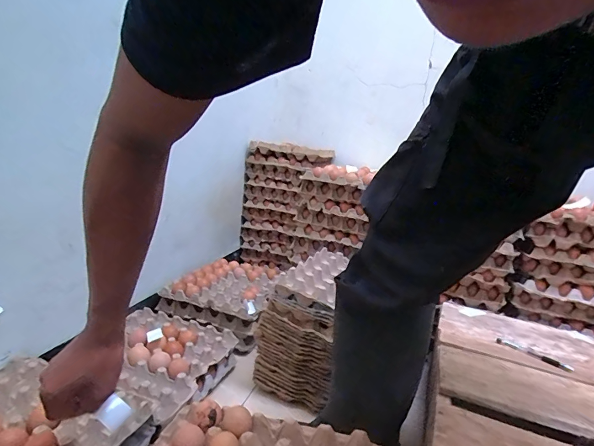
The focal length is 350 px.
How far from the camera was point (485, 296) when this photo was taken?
36.70 inches

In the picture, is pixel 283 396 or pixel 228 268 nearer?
pixel 283 396

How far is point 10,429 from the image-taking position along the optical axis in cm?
48.9

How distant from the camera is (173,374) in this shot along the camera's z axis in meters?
0.728

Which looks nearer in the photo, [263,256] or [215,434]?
[215,434]

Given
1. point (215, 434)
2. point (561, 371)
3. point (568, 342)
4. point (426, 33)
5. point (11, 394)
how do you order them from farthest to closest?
point (426, 33), point (568, 342), point (561, 371), point (11, 394), point (215, 434)

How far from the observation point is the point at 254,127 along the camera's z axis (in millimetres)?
1488

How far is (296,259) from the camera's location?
3.681 feet

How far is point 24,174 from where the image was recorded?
56.5cm

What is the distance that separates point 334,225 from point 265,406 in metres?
0.521

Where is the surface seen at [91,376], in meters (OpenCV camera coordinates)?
(-0.236, 0.176, 0.404)

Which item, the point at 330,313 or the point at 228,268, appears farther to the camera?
the point at 228,268

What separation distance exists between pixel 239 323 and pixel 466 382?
570mm

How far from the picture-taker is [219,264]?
120.2cm

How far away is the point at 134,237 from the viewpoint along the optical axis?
36.5 centimetres

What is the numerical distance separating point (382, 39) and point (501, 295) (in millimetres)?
1116

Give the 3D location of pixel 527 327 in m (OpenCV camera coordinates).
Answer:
(0.536, 0.244, 0.820)

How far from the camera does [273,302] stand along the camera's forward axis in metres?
0.763

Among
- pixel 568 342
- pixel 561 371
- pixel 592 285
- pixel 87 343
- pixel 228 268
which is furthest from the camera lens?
pixel 228 268

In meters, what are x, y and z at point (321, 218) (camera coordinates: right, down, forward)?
(0.075, -0.015, 1.083)

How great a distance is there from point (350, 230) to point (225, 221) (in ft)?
1.847

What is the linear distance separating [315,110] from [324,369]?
3.975 feet

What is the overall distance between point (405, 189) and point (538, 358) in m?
0.528
